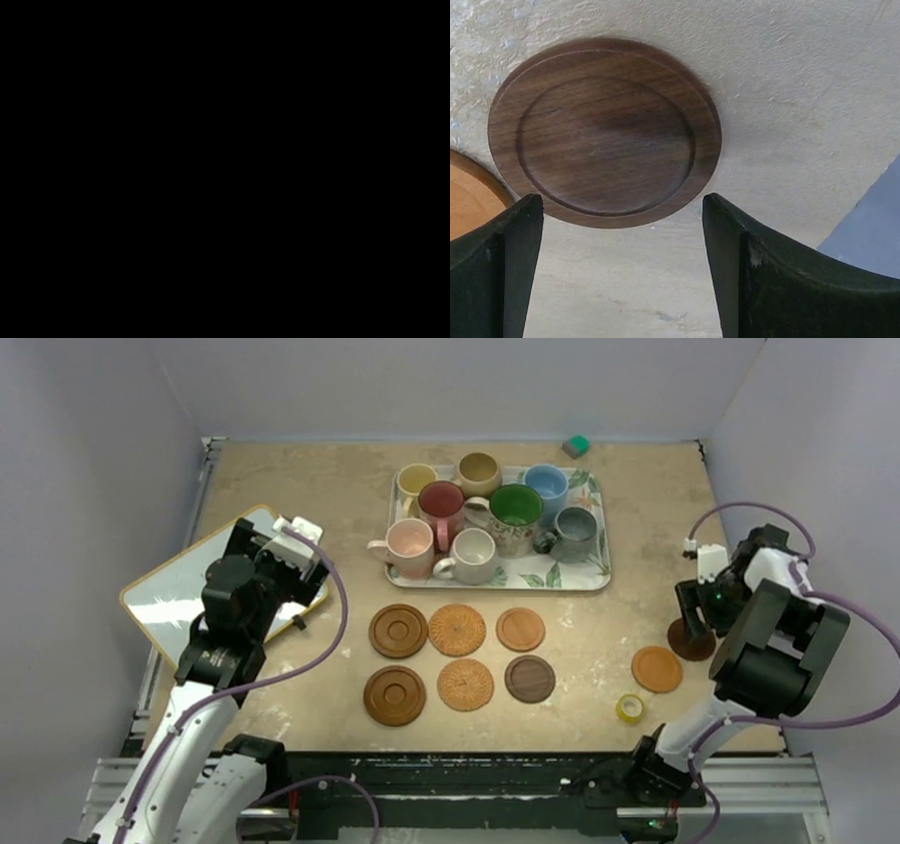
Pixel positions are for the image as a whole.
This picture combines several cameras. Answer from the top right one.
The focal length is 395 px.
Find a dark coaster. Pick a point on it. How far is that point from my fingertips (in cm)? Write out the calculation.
Where the fingertips would meet: at (621, 200), depth ≈ 15.0 cm
Dark coaster: at (603, 127), depth ≈ 14.7 cm
Ahead = object depth - fingertip depth = 14.7 - 15.0 = -0.3 cm
Right of the fingertips ≈ -0.7 cm
Down from the fingertips ≈ -2.7 cm
Total distance = √(ahead² + right² + down²) = √((-0.3)² + (-0.7)² + (-2.7)²) = 2.8 cm
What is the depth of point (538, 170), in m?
0.161
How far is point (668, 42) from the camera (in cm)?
13.1
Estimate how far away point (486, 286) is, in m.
0.090
